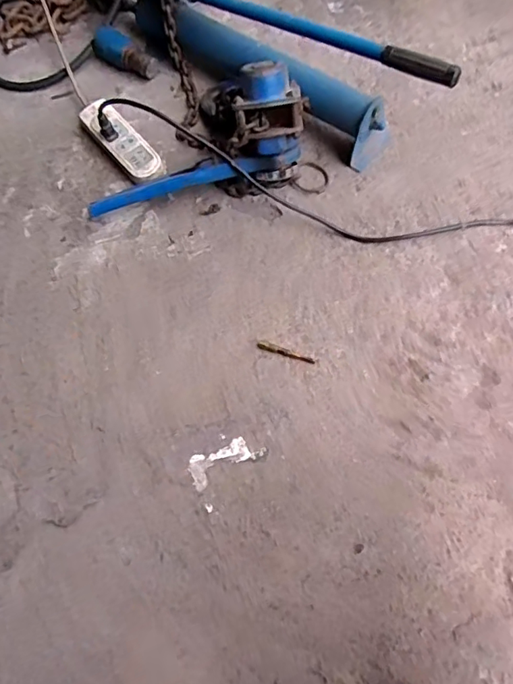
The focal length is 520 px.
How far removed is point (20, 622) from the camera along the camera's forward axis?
0.609 metres

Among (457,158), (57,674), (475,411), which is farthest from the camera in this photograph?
(457,158)

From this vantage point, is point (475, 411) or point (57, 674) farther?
point (475, 411)

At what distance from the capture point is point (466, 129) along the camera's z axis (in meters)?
0.850

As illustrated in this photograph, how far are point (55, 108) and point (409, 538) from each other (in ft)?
2.810

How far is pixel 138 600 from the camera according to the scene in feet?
2.007

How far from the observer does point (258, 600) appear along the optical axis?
0.601 metres

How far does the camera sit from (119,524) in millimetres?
640

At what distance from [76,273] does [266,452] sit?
0.382 meters

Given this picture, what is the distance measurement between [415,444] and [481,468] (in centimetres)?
8.4

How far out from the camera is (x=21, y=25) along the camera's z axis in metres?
0.920

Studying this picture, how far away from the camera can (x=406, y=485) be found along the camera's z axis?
0.639 metres

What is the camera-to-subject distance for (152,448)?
0.666m

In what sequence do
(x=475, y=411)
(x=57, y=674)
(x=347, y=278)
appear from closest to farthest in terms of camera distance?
1. (x=57, y=674)
2. (x=475, y=411)
3. (x=347, y=278)

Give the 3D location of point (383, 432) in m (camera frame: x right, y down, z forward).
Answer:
(0.163, 0.116, 0.664)

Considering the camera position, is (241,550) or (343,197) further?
(343,197)

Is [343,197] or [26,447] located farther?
[343,197]

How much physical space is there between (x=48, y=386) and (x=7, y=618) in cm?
28.0

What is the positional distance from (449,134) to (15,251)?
711mm

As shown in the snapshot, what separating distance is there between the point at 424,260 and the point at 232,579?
0.511 metres

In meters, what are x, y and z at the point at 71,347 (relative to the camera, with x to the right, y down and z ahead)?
(-0.256, 0.008, 0.721)

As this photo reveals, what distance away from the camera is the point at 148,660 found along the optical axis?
58.8cm

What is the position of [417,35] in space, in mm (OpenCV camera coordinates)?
(281, -535, 904)
